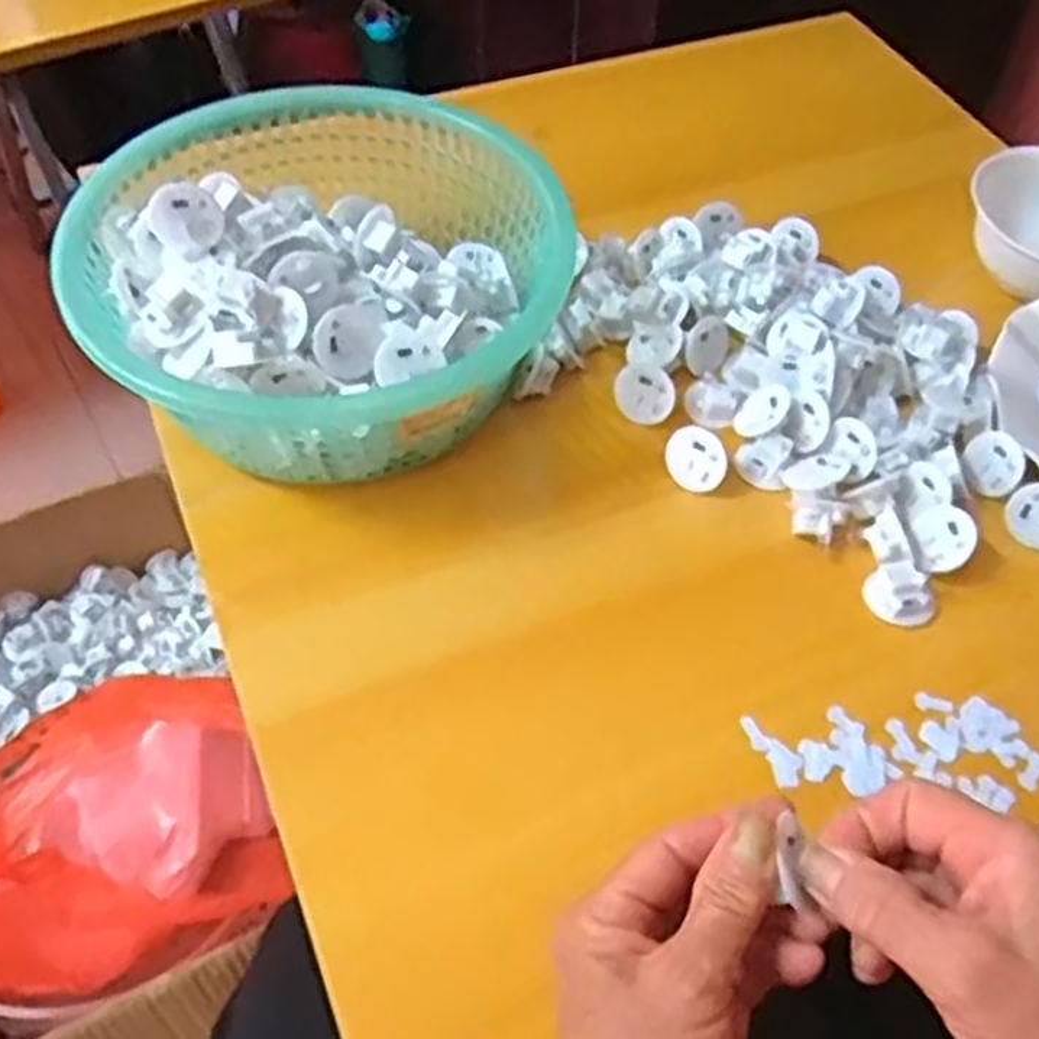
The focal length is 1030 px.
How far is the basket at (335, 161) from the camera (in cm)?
52.0
